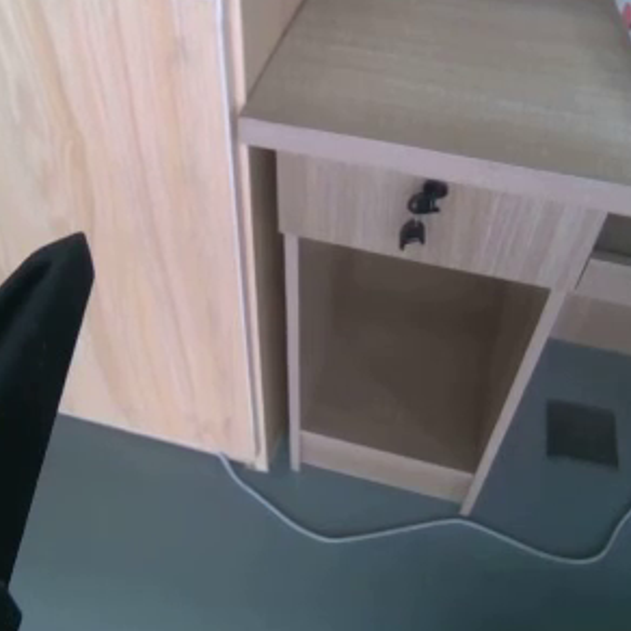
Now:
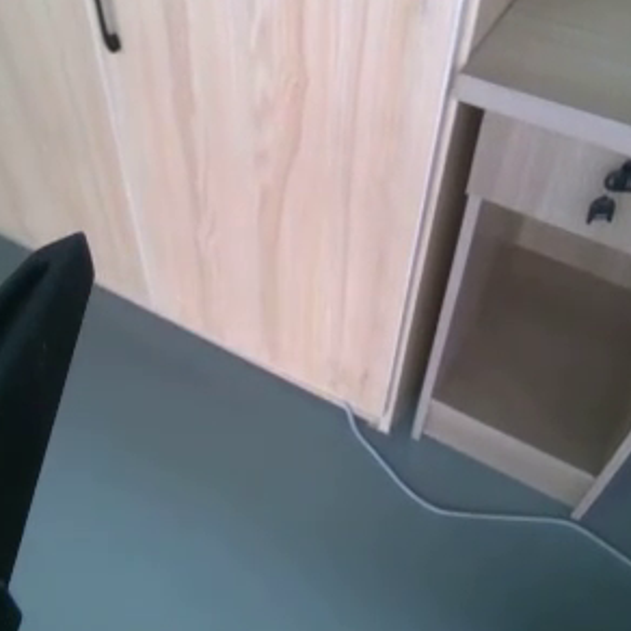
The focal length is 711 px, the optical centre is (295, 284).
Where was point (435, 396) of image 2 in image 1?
[304, 428]
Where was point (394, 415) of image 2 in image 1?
[268, 454]
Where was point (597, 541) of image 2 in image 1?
[487, 532]
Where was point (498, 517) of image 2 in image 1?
[389, 532]
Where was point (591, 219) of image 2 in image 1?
[404, 243]
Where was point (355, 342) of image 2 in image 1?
[208, 393]
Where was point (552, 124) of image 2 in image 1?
[344, 155]
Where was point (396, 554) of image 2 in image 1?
[295, 597]
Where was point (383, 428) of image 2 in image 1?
[261, 468]
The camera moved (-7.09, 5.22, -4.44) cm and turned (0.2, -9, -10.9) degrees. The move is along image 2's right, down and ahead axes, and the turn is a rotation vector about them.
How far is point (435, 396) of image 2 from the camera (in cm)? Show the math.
Match in image 1: (304, 428)
Lens distortion: small
Without the rotation = (304, 428) rotated by (-0.2, 9, 10.9) degrees = (388, 442)
Parallax in x = 388 - 435 = -47 px
Pixels from centre = 388 - 295 = 93 px
Depth = (focal length * move right - pixels from centre * move ahead) / parallax = (711 * (-7.09) - 93 * (-4.44)) / (-47) = (-5040.99 - (-412.92)) / (-47) = -4628.07 / (-47) = 98.5 cm
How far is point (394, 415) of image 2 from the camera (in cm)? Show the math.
Match in image 1: (268, 454)
Lens distortion: small
Without the rotation = (268, 454) rotated by (-0.2, 9, 10.9) degrees = (347, 460)
Parallax in x = 347 - 394 = -47 px
Pixels from centre = 347 - 295 = 52 px
Depth = (focal length * move right - pixels from centre * move ahead) / parallax = (711 * (-7.09) - 52 * (-4.44)) / (-47) = (-5040.99 - (-230.88)) / (-47) = -4810.11 / (-47) = 102.3 cm
